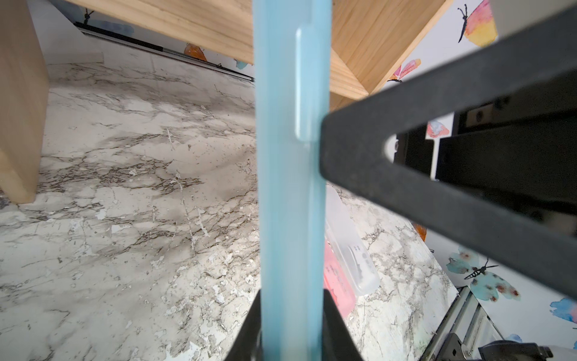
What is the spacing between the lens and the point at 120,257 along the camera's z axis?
223mm

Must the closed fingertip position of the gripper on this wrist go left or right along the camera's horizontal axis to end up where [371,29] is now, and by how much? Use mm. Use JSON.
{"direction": "right", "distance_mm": 119}

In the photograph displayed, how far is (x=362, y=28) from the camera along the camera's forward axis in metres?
0.312

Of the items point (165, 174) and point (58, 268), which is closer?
point (58, 268)

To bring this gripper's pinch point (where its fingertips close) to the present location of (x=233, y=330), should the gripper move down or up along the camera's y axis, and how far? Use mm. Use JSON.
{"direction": "down", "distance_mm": 112}

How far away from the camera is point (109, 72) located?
0.354m

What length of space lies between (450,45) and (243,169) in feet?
2.038

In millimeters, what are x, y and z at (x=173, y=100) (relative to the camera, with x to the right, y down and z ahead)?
(-230, -153, 395)

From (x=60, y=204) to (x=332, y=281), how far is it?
36.1 cm

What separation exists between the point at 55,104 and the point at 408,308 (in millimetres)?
666

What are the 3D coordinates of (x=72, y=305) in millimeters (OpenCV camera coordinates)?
(-202, 105, 187)

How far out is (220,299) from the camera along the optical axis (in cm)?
24.9

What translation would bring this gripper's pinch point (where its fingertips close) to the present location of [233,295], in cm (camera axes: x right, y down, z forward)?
(-7.5, 8.3, 16.4)

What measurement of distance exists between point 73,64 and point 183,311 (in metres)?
0.402

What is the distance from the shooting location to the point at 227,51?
0.174 m

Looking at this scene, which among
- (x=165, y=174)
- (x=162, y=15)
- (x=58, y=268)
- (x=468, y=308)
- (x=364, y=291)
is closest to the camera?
(x=162, y=15)

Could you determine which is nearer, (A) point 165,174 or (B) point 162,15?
(B) point 162,15

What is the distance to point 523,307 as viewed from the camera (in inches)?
19.23

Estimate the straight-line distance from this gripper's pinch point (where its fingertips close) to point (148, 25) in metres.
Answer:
0.187

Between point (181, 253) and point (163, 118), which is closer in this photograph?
point (181, 253)

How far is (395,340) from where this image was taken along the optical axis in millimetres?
348

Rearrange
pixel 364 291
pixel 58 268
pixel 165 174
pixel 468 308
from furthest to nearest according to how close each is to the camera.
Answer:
1. pixel 468 308
2. pixel 364 291
3. pixel 165 174
4. pixel 58 268

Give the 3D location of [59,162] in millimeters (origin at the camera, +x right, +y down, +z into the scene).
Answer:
(-279, -25, 243)

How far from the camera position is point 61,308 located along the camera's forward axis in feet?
0.599

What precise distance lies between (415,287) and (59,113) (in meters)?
0.694

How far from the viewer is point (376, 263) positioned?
0.434 meters

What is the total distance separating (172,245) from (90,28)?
44.2 cm
